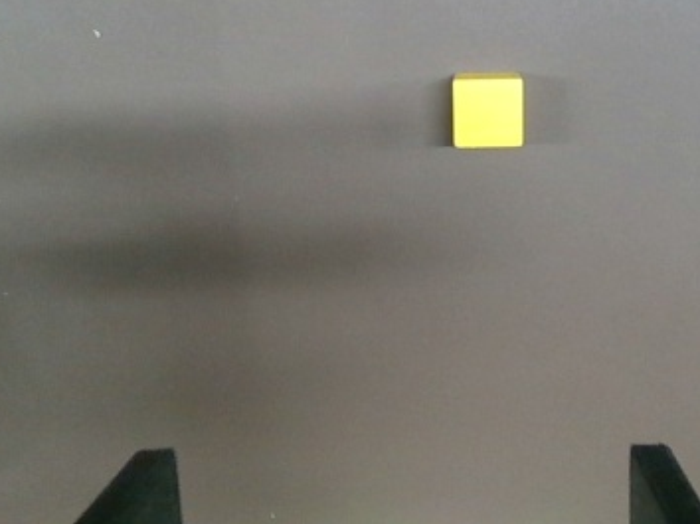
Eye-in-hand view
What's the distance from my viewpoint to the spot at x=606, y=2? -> 534 mm
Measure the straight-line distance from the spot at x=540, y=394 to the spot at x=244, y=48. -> 373 mm
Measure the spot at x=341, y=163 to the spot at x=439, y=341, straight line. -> 171 mm
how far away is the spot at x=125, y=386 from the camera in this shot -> 706 mm
